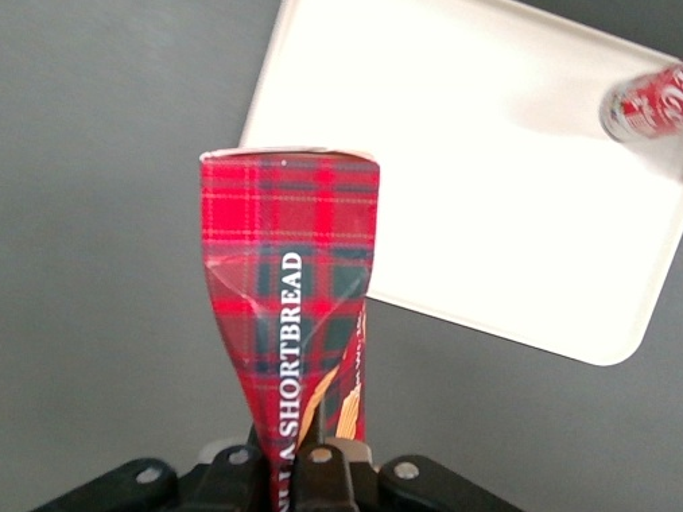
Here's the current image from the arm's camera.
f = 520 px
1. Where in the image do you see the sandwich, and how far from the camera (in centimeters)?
I can't spot any sandwich.
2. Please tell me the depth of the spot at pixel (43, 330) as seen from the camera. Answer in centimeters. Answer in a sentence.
By my estimate, the spot at pixel (43, 330) is 43.7 cm from the camera.
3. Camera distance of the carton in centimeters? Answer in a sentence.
The carton is at a depth of 11.8 cm.
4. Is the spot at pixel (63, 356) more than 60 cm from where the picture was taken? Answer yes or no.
No
